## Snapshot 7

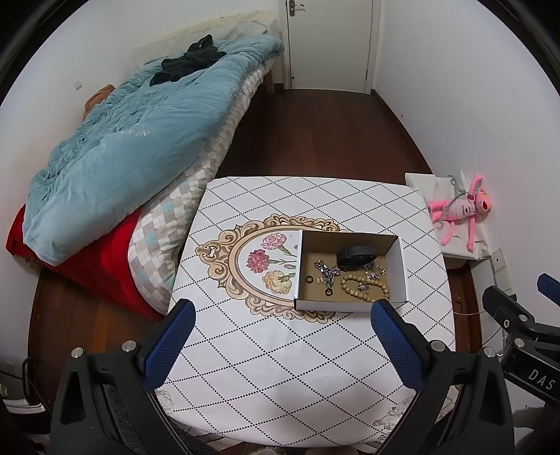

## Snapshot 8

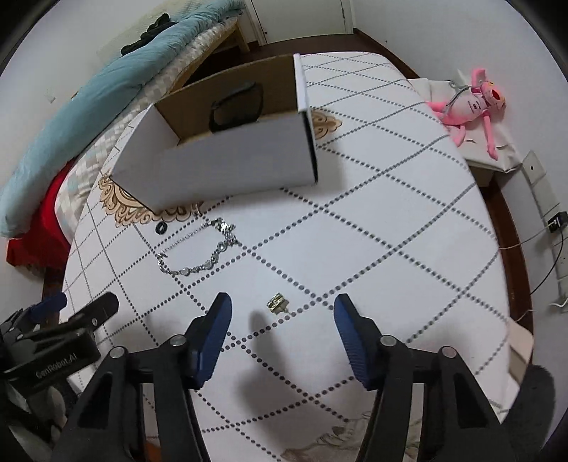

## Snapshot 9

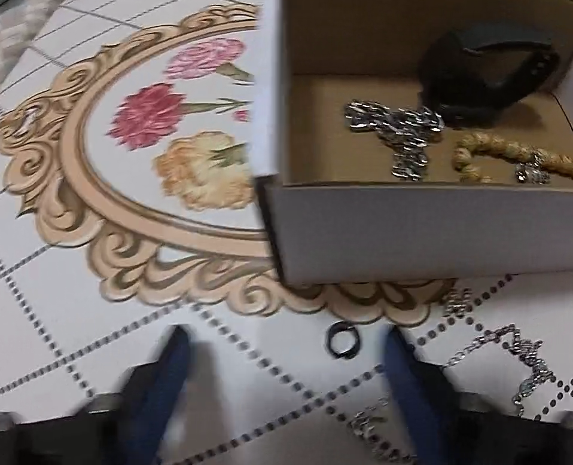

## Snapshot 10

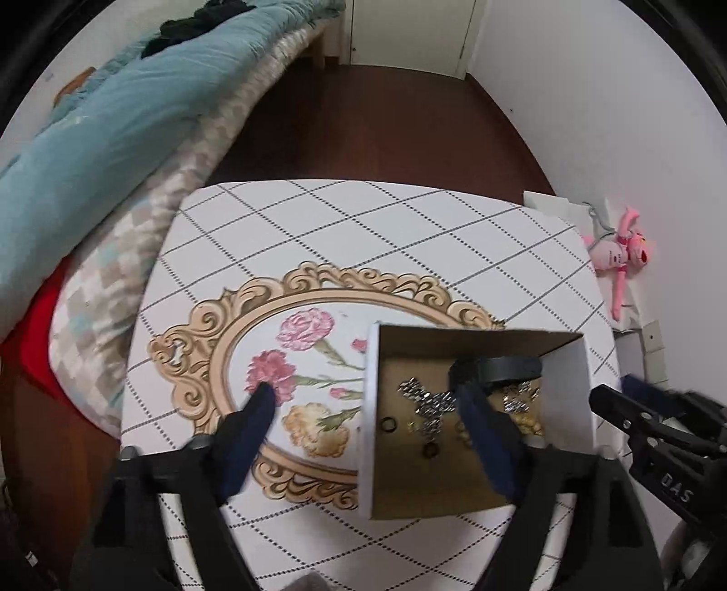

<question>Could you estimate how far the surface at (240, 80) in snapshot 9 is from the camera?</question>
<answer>Around 7.4 in</answer>
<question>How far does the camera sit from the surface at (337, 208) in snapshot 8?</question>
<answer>Around 6.3 in</answer>
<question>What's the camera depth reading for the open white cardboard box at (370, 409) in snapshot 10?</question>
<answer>Around 5.8 in</answer>
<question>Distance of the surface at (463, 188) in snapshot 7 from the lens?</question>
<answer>Around 27.0 in</answer>
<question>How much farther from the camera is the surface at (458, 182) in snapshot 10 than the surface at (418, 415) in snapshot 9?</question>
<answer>34.7 in</answer>
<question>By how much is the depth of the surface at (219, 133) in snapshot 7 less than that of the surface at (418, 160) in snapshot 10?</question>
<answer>13.1 in</answer>
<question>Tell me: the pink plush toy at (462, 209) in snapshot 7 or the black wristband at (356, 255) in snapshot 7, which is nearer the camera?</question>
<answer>The black wristband</answer>
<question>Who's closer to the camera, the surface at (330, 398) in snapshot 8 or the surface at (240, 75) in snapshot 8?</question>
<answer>The surface at (330, 398) in snapshot 8</answer>
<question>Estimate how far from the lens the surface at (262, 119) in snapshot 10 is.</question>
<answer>Around 41.6 in</answer>
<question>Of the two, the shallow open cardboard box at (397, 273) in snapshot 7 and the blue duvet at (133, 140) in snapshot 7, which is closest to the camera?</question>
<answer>The shallow open cardboard box</answer>
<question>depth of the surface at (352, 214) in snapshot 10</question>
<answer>Around 11.3 in</answer>
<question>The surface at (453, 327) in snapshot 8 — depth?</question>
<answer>Around 4.2 in</answer>
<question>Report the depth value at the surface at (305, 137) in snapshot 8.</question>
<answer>Around 5.0 in</answer>
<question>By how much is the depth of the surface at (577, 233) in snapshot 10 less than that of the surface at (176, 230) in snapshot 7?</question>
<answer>6.0 in</answer>
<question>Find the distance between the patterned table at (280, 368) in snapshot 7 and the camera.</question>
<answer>Around 11.9 in</answer>
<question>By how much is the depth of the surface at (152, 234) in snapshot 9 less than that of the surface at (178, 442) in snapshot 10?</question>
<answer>1.3 in</answer>
